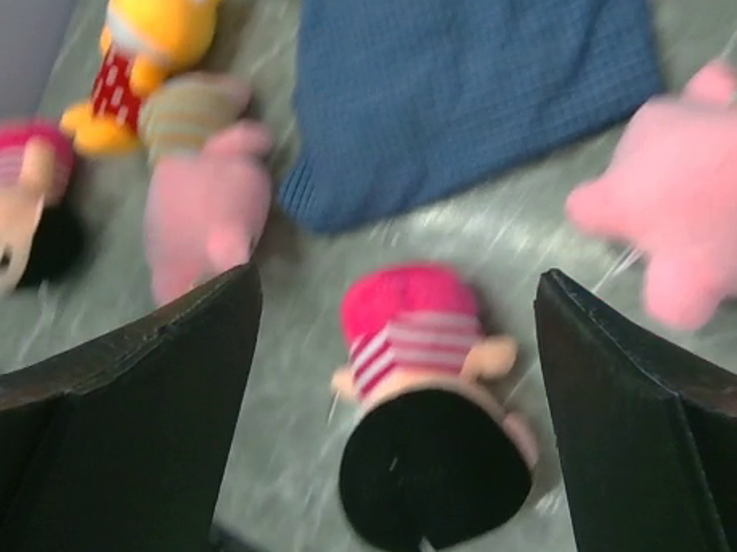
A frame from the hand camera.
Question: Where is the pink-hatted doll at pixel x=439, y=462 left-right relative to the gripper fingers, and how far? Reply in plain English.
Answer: Roughly 0.7 inches right.

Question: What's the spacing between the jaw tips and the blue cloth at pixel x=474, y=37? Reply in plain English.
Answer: 12.9 inches away.

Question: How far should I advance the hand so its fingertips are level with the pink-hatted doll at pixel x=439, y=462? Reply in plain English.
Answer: Estimated 1.1 inches.

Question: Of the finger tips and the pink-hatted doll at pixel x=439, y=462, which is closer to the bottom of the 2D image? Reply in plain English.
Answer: The pink-hatted doll at pixel x=439, y=462 is nearer the bottom of the 2D image than the finger tips.

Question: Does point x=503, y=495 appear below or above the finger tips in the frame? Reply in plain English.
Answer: In the frame, point x=503, y=495 is below the finger tips.

